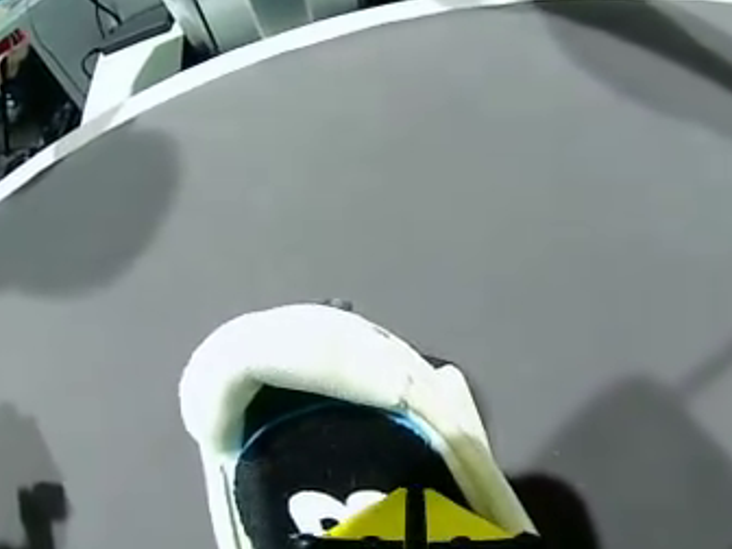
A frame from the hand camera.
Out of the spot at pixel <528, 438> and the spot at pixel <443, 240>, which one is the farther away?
the spot at pixel <443, 240>
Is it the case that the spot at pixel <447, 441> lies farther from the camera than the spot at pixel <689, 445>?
no
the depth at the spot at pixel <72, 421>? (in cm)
approx. 21.7 cm
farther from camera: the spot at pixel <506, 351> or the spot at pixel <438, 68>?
the spot at pixel <438, 68>
